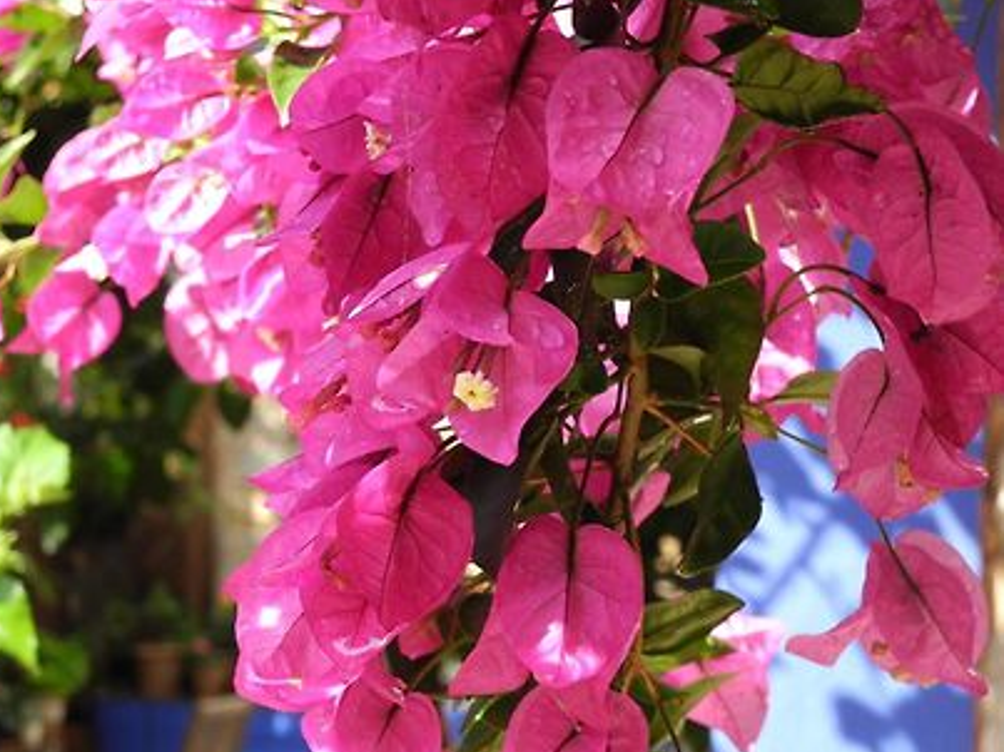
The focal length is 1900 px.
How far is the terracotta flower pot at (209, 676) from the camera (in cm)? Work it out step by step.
Opposite edges: (212, 654), (212, 696)
Physical span: about 16.2 cm
Span in the image = 696 - 654 = 42 px
Distance from the camera = focal length * physical span / span in the image = 1900 * 16.2 / 42 = 732.9 cm
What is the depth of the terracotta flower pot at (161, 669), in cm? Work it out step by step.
Opposite edges: (158, 640), (158, 699)
Physical span: about 21.9 cm
Span in the image = 699 - 640 = 59 px
Distance from the camera = focal length * physical span / span in the image = 1900 * 21.9 / 59 = 705.3 cm
